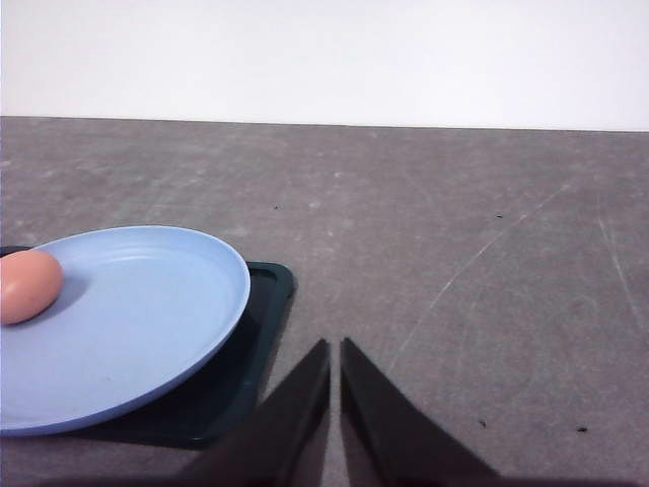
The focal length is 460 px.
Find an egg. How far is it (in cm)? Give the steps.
Location: (27, 286)
Edge pixels: (31, 249), (31, 319)
Apparent size = 319 - 249 = 70 px
True size ≈ 4.9 cm
Distance from the camera = focal length · true size / apparent size = 460 · 4.9 / 70 = 32.2 cm
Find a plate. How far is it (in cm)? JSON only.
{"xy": [152, 335], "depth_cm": 30.4}
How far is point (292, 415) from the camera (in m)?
0.082
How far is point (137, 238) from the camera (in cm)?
37.8
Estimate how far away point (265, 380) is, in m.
0.280
